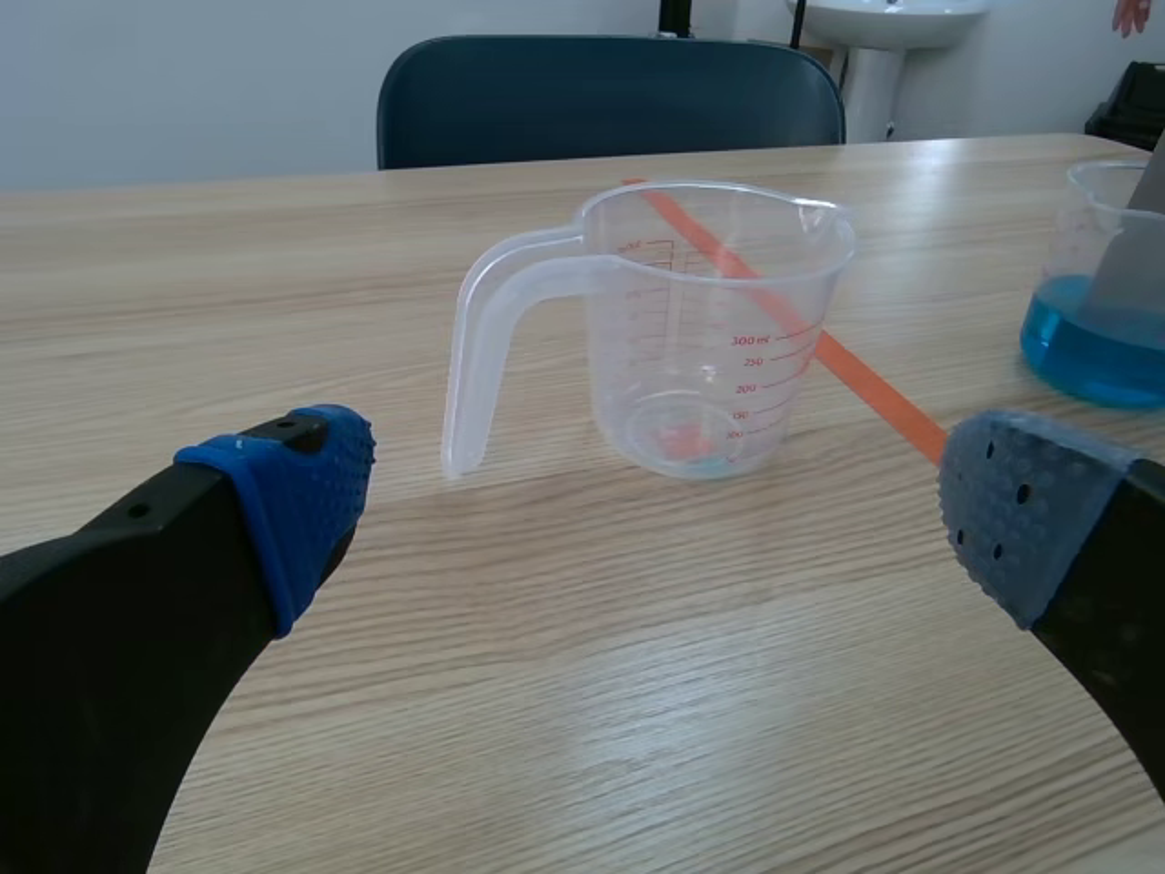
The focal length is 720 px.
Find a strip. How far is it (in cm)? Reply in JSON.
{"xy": [883, 399], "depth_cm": 31.7}
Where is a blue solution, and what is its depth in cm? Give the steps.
Location: (1089, 365)
Edge pixels: (1083, 397), (1113, 307)
Size in pixels = √((1113 − 1083)² + (397 − 307)²) = 95 px
True size ≈ 4.1 cm
Depth = focal length × true size ÷ size in pixels = 720 × 4.1 ÷ 95 = 31.1 cm
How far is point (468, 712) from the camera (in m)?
0.187
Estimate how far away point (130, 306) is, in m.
0.359
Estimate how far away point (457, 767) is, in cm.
17.5
